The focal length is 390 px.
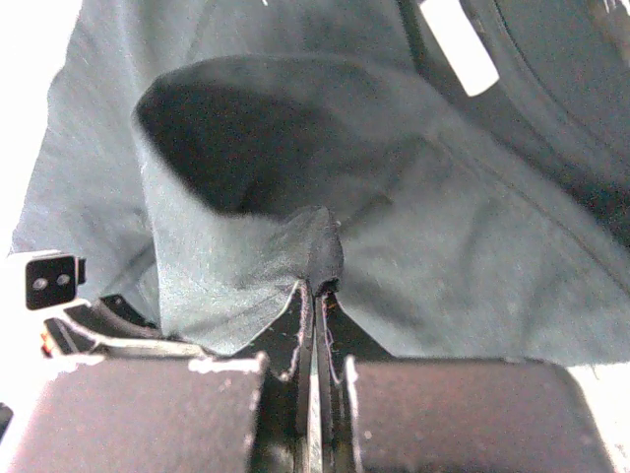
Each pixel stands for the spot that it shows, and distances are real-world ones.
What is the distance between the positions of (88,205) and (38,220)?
0.468 ft

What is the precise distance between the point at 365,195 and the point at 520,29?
0.085 meters

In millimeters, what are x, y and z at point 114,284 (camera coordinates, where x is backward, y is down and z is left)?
(-398, 45, 213)

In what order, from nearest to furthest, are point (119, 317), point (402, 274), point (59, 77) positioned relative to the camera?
1. point (402, 274)
2. point (59, 77)
3. point (119, 317)

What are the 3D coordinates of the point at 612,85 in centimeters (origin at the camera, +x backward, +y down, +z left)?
(-11.5, -4.7, -8.9)

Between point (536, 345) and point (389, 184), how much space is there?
98mm

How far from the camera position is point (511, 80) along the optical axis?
128 millimetres

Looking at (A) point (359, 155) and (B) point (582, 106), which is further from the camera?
(A) point (359, 155)

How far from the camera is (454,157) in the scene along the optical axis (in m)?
0.150

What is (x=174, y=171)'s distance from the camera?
0.621ft

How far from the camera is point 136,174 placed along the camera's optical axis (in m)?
0.277

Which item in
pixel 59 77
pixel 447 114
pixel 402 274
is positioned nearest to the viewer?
pixel 447 114

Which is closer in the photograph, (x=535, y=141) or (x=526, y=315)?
(x=535, y=141)

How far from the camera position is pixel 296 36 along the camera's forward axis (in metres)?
0.161

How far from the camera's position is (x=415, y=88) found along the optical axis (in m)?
0.145

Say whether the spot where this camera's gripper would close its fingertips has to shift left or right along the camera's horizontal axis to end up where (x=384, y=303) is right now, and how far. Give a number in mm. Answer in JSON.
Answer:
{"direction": "right", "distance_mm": 37}

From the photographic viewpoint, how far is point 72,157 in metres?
0.317

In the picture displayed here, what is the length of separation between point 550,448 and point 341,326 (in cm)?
7.0

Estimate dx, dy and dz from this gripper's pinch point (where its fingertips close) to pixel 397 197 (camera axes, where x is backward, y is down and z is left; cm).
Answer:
(-2.4, -3.9, -3.7)

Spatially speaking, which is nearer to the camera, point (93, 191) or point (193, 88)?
point (193, 88)

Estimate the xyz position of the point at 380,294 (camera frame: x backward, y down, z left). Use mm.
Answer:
(-206, 28, -33)

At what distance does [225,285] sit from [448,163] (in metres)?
0.122

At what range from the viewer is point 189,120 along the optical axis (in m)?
0.187

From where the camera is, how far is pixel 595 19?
4.33 inches

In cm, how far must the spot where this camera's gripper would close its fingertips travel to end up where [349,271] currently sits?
6.4

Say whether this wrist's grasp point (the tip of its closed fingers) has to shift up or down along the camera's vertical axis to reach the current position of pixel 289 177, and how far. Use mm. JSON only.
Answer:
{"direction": "up", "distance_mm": 50}

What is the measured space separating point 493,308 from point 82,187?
33.7 cm
